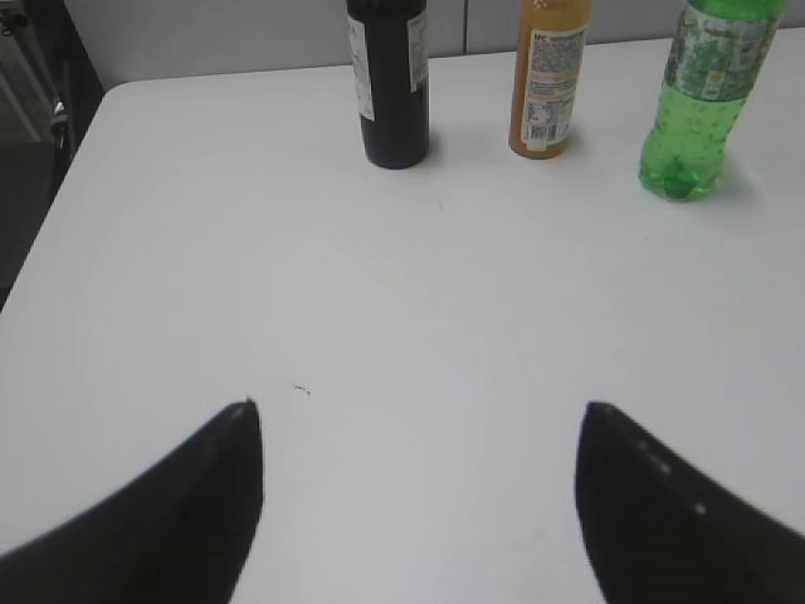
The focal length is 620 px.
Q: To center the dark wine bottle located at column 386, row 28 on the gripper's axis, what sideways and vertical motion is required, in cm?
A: left by 1.9 cm, up by 8.9 cm
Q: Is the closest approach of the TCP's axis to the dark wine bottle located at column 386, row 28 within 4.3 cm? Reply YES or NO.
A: NO
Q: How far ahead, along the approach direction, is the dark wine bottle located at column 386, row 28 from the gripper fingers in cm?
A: approximately 38.5 cm
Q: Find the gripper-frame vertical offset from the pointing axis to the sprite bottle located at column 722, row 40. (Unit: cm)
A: up by 7.9 cm
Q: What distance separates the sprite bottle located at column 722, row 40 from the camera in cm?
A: approximately 38.5 cm
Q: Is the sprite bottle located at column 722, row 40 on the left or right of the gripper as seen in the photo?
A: right
